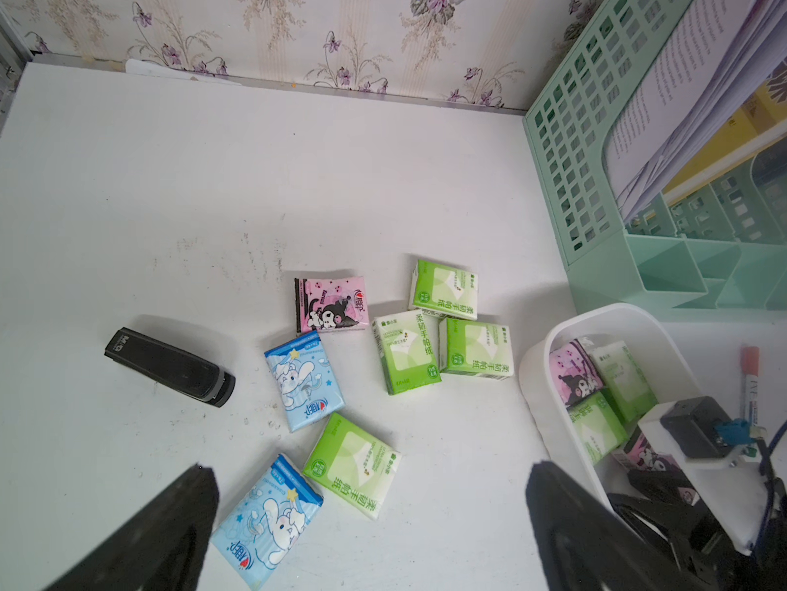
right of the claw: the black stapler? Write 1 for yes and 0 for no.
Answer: 0
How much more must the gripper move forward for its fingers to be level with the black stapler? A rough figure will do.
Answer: 158 mm.
